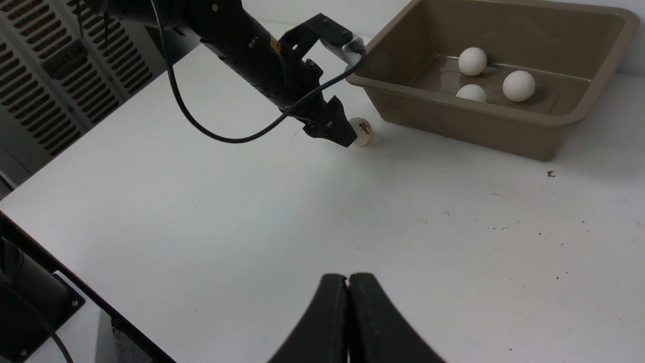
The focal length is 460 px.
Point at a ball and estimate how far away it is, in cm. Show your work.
Pixel: (518, 86)
Endpoints: (508, 75), (529, 97)
Apparent span = sqrt((529 - 508)**2 + (97 - 75)**2) = 30 px
True span ~ 3.9 cm
Depth = focal length * true span / apparent span = 460 * 3.9 / 30 = 59.8 cm
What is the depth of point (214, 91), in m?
0.848
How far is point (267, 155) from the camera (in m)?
0.687
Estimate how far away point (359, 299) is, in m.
0.099
